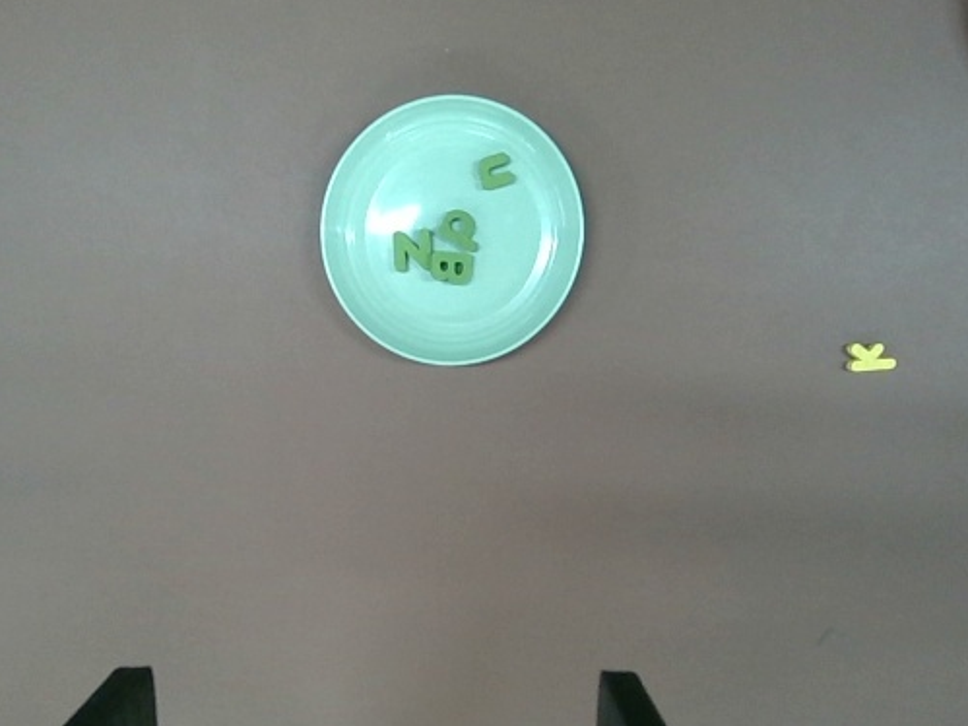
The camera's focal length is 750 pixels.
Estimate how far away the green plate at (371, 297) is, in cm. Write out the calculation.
True span ≈ 20.1 cm
Edges: (452, 96), (452, 365)
Span in pixels = 365 - 96 = 269 px
Distance = focal length · true span / span in pixels = 750 · 20.1 / 269 = 56.0 cm
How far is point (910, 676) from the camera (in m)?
0.64
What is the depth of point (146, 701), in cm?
14.7
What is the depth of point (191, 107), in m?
0.59
